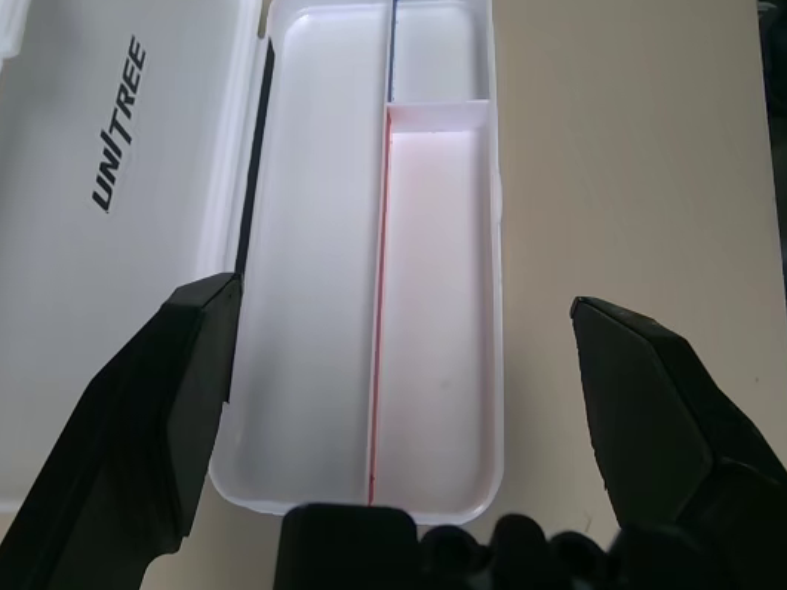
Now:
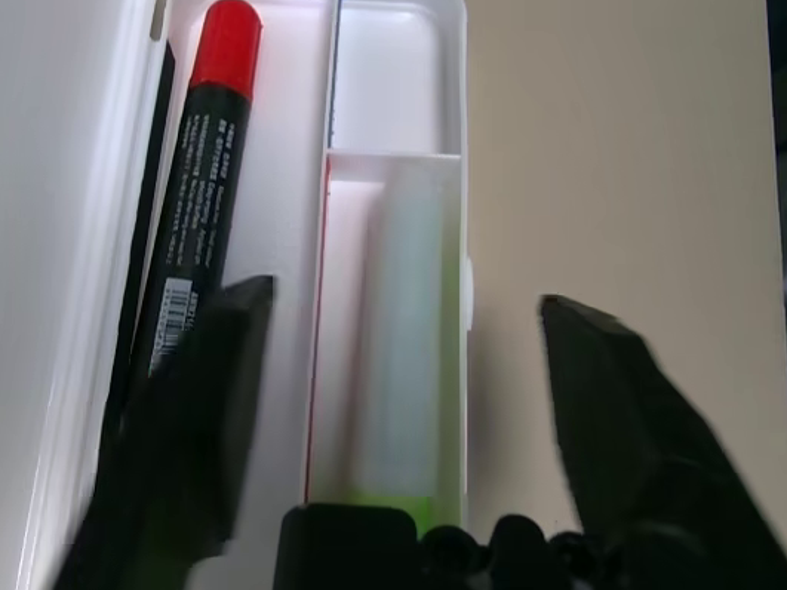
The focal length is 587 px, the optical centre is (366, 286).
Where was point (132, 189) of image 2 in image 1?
[247, 140]
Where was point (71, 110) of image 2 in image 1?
[207, 84]
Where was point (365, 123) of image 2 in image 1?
[417, 88]
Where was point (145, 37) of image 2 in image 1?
[254, 36]
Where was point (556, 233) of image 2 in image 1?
[572, 158]
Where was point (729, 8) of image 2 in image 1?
out of view
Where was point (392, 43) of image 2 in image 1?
[436, 29]
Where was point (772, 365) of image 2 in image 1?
[763, 250]
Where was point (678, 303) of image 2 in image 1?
[677, 205]
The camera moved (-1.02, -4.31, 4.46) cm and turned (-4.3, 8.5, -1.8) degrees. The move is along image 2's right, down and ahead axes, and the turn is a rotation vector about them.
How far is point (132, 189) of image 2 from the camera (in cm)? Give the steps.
In image 1: (247, 140)
Lens distortion: small
Without the rotation = (247, 140) rotated by (4.3, -8.5, 1.8) degrees = (155, 79)
Shift in y = 79 - 189 = -110 px
Pixels from centre = 79 - 286 = -207 px
Depth = (focal length * move down - pixels from centre * move ahead) / shift = (587 * (-4.31) - (-207) * 4.46) / (-110) = (-2529.97 - (-923.22)) / (-110) = -1606.75 / (-110) = 14.6 cm
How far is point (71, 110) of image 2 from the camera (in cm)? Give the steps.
In image 1: (207, 84)
Lens distortion: small
Without the rotation = (207, 84) rotated by (4.3, -8.5, 1.8) degrees = (110, 14)
Shift in y = 14 - 110 = -96 px
Pixels from centre = 14 - 286 = -272 px
Depth = (focal length * move down - pixels from centre * move ahead) / shift = (587 * (-4.31) - (-272) * 4.46) / (-96) = (-2529.97 - (-1213.12)) / (-96) = -1316.85 / (-96) = 13.7 cm
